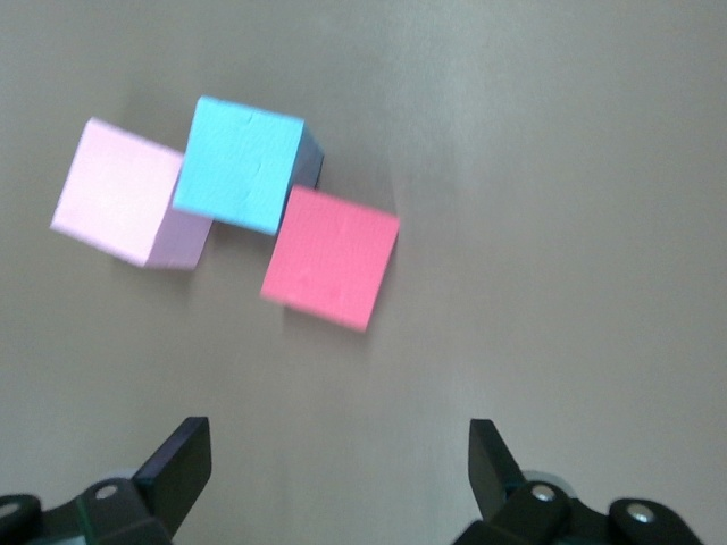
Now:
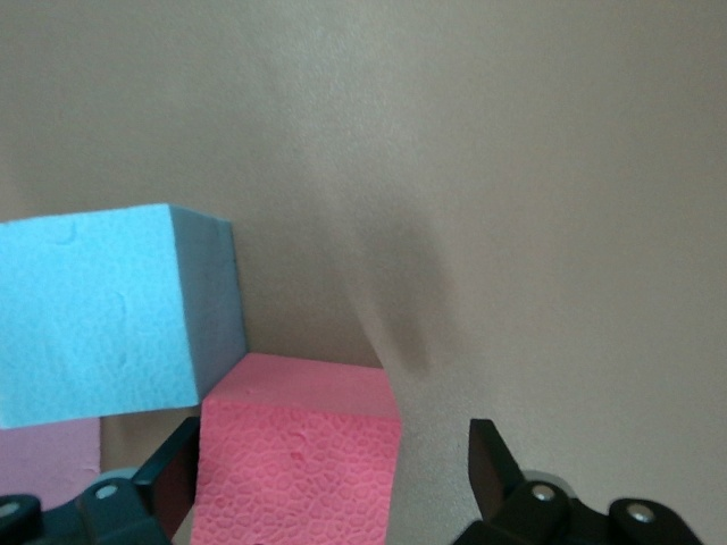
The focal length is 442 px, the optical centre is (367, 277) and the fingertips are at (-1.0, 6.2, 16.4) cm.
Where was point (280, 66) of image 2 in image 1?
[393, 23]
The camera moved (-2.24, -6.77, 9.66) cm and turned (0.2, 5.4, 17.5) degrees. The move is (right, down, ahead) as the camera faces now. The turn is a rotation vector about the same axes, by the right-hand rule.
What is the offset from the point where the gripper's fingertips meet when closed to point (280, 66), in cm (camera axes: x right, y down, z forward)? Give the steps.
Match in image 1: (393, 23)
Lens distortion: small, but the shift is too small to rely on once the turn is undone
Depth ≈ 18.2 cm
Right of the camera = (x - centre x) * depth / focal length = (280 - 367) * 18.2 / 442 = -3.6 cm
Down from the camera = (y - centre y) * depth / focal length = (66 - 277) * 18.2 / 442 = -8.7 cm
From the fingertips = (right, down, depth) - fingertips = (-3.6, -8.7, 18.2) - (-1.0, 6.2, 16.4) = (-2.6, -14.9, 1.8) cm
Between the fingers? no
